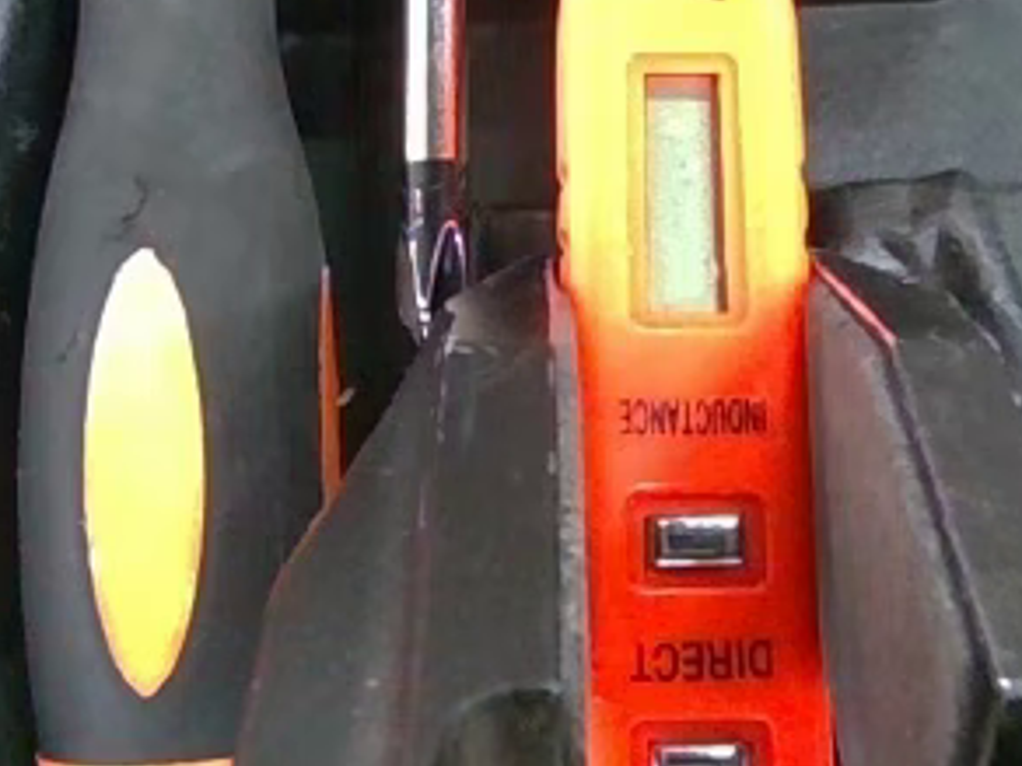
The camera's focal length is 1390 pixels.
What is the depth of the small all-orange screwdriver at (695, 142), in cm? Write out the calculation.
Physical size ≈ 1.6 cm
Endpoints: (559, 148), (800, 138)
Size in the image = √((800 − 559)² + (148 − 138)²) = 241 px
Distance from the camera = focal length × physical size ÷ size in the image = 1390 × 1.6 ÷ 241 = 9.2 cm
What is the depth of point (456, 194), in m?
0.107
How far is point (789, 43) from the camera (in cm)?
9.6
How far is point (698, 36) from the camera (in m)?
0.095
